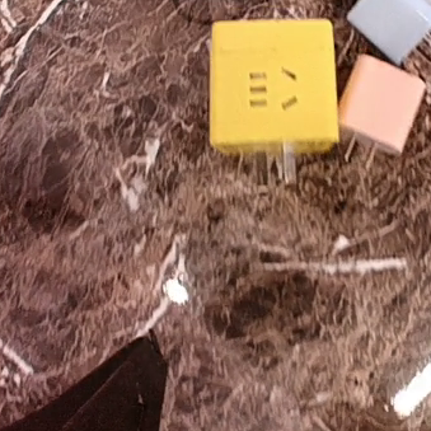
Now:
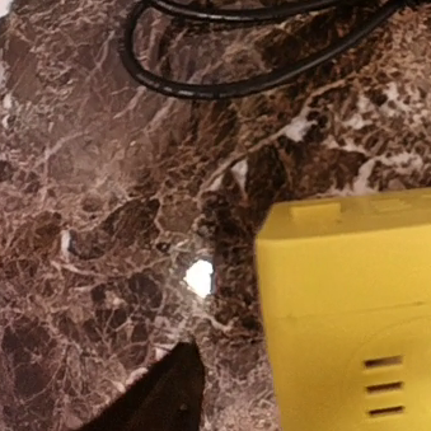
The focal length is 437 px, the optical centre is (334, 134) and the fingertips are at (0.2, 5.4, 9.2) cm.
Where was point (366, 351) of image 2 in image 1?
[250, 68]
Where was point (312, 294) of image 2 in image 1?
[232, 41]
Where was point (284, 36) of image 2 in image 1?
out of view
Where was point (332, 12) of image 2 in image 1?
out of view
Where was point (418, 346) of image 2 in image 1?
[274, 70]
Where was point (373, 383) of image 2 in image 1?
[252, 85]
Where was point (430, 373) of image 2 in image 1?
[279, 84]
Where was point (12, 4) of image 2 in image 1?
out of view
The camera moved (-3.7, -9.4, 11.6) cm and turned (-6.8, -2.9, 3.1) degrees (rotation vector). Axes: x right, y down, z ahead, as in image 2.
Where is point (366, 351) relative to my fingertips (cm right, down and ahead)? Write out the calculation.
In image 1: (250, 68)
Lens distortion: large, but it mostly cancels out here
With the camera's turn undone = (250, 68) rotated by (6.8, 2.9, -3.1) degrees = (266, 19)
Shift in y = 19 - 351 = -332 px
Pixels from centre = 19 - 134 = -115 px
Depth = (focal length * move down - pixels from centre * move ahead) / shift = (437 * (-9.4) - (-115) * 11.6) / (-332) = (-4107.8 - (-1334)) / (-332) = -2773.8 / (-332) = 8.4 cm
Right of the camera: about 0.7 cm
Down from the camera: about 4.5 cm
From the fingertips = (right, down, depth) - fingertips = (0.7, 4.5, 8.4) - (0.2, 5.4, 9.2) = (0.5, -0.9, -0.8) cm
Between the fingers? maybe
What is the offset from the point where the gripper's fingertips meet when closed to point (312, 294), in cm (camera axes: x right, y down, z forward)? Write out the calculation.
In image 1: (232, 41)
Lens distortion: small
With the camera's turn undone = (232, 41) rotated by (6.8, 2.9, -3.1) degrees = (246, -8)
Shift in y = -8 - 294 = -302 px
Pixels from centre = -8 - 134 = -142 px
Depth = (focal length * move down - pixels from centre * move ahead) / shift = (437 * (-9.4) - (-142) * 11.6) / (-302) = (-4107.8 - (-1647.2)) / (-302) = -2460.6 / (-302) = 8.1 cm
Right of the camera = (x - centre x) * depth / focal length = (312 - 334) * 8.1 / 437 = -0.4 cm
Down from the camera = (y - centre y) * depth / focal length = (294 - 134) * 8.1 / 437 = 3.0 cm
From the fingertips = (right, down, depth) - fingertips = (-0.4, 3.0, 8.1) - (0.2, 5.4, 9.2) = (-0.6, -2.4, -1.1) cm
Between the fingers? no
